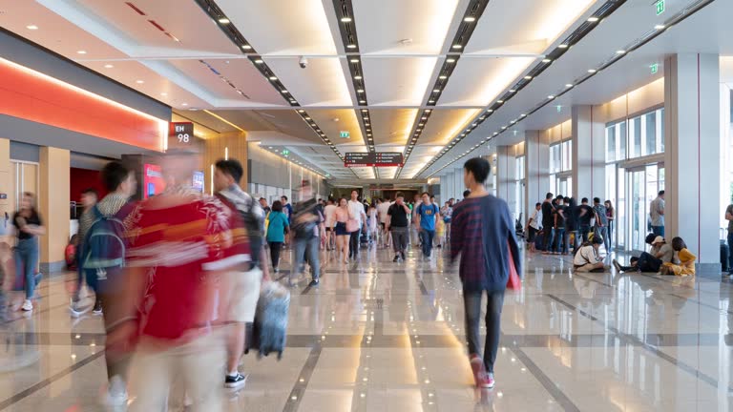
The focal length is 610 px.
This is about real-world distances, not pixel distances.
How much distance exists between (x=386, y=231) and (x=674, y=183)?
867 centimetres

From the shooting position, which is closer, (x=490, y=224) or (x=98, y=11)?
(x=490, y=224)

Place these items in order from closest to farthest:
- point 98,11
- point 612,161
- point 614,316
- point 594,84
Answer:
point 614,316
point 98,11
point 594,84
point 612,161

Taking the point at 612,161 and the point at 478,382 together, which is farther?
the point at 612,161

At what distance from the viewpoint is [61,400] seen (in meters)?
4.08

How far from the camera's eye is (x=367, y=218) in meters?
20.3

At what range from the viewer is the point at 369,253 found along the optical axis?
55.5ft

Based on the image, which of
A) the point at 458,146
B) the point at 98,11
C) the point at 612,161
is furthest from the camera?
the point at 458,146

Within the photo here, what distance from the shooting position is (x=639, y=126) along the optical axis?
16016 millimetres

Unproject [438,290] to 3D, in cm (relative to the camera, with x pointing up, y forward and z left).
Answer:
(-128, 927, -109)

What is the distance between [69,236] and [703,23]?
1257cm

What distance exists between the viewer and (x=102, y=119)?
1324 centimetres

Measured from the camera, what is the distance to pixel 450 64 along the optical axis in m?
11.9

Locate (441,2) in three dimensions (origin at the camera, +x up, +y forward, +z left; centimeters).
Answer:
(300, 902, -110)

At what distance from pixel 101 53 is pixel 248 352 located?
770 centimetres

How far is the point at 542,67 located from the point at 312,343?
28.2ft

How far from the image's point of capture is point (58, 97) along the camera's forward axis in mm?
11562

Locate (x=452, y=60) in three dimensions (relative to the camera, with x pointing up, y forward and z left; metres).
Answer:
(2.74, 11.56, -1.63)

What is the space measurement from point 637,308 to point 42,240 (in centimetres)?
1069

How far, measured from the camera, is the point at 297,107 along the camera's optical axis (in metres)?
17.0

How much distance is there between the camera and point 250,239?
4.06 metres

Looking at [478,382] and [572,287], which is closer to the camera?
[478,382]

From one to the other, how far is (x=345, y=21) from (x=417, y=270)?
519 cm
